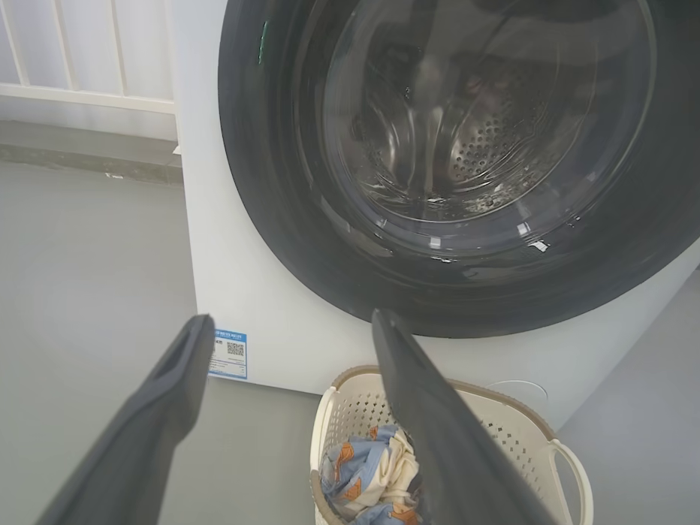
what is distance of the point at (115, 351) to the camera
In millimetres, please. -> 612 millimeters or so.
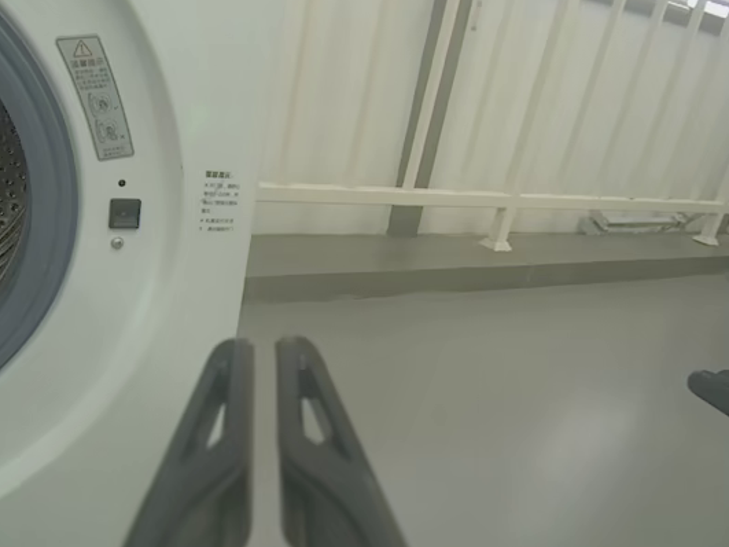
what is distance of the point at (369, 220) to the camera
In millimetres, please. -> 1749 millimeters or so.
